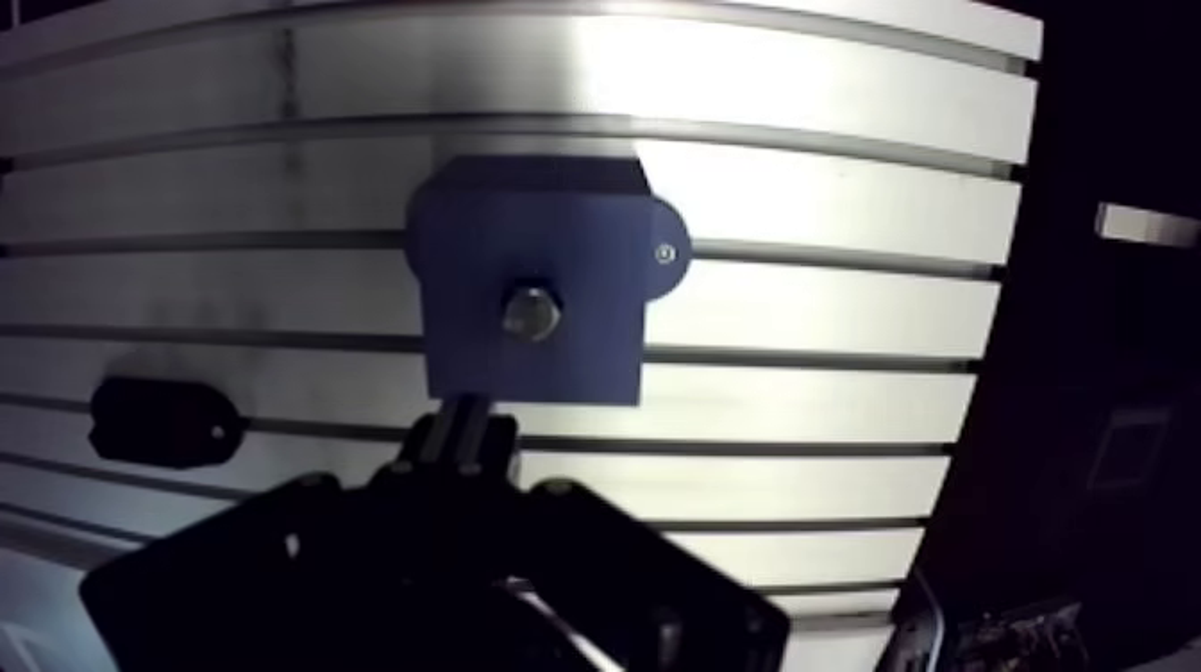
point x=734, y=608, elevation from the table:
204 mm
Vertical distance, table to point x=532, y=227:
70 mm
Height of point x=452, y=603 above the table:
206 mm
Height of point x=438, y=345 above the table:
71 mm
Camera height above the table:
275 mm
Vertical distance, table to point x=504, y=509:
175 mm
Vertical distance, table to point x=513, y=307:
79 mm
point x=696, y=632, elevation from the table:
208 mm
